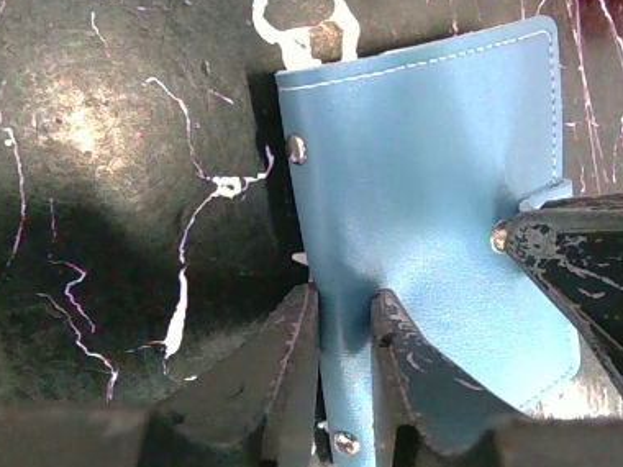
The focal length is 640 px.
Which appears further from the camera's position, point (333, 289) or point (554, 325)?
point (554, 325)

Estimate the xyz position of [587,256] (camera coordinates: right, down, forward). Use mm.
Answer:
(58, 5, 130)

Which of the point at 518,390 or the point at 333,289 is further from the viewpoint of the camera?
the point at 518,390

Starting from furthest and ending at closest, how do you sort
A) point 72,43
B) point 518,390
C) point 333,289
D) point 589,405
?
point 589,405, point 518,390, point 333,289, point 72,43

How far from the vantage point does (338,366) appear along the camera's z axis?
0.148m

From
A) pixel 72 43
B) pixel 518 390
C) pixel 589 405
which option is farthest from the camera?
pixel 589 405

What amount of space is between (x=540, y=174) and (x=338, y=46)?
0.062 metres

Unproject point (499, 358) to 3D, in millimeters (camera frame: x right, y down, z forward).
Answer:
(50, 33, 169)

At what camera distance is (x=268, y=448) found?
0.215 ft

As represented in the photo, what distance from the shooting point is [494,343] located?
0.166 m

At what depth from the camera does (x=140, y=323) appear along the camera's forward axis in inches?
5.41

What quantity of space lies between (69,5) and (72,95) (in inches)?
0.65

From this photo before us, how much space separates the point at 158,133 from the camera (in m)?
0.133

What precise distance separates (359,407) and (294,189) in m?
0.054

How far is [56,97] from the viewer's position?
4.82 inches

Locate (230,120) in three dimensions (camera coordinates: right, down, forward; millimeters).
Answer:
(-17, -24, 139)

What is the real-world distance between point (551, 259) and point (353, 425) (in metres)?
0.060

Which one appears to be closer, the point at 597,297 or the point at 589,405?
the point at 597,297

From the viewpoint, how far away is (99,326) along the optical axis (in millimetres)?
133

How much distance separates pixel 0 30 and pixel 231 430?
0.286 ft

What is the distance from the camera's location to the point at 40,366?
129 mm

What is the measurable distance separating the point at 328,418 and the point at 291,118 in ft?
0.240

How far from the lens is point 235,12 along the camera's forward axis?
13.6 centimetres
